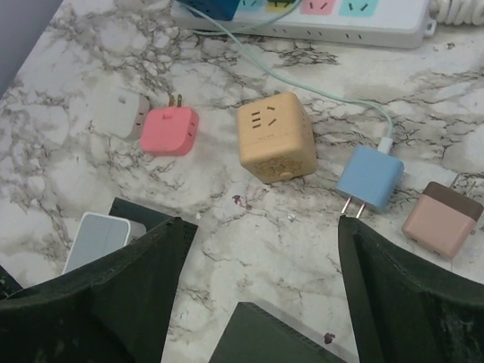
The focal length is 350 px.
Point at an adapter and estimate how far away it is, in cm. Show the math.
Position in the image: (121, 116)
Endpoints: (114, 134), (129, 90)
Apparent span = √((129 − 114)² + (134 − 90)²) = 46 px
Real span ≈ 5.6 cm
Distance = focal length × real span ÷ apparent span = 350 × 5.6 ÷ 46 = 42.6 cm
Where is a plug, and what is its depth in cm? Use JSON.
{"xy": [276, 141], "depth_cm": 28.5}
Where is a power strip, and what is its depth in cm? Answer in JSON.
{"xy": [358, 3], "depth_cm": 33.3}
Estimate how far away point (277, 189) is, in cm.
33.6
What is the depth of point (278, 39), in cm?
39.6
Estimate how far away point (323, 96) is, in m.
0.350
